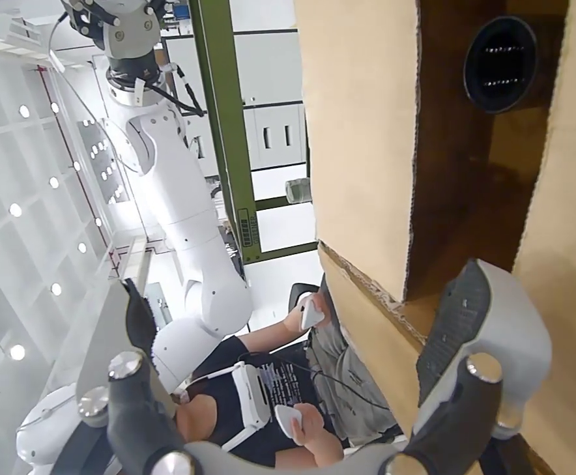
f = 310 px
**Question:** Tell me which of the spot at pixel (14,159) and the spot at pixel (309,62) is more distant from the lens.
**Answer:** the spot at pixel (14,159)

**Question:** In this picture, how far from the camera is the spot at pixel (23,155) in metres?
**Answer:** 5.54 m

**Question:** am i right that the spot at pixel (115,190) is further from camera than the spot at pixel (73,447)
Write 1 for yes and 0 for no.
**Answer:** 1

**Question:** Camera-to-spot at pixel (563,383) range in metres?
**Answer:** 0.09 m

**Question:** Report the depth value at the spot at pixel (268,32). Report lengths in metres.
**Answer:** 1.58 m

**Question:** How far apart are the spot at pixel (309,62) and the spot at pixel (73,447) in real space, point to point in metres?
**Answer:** 0.23 m

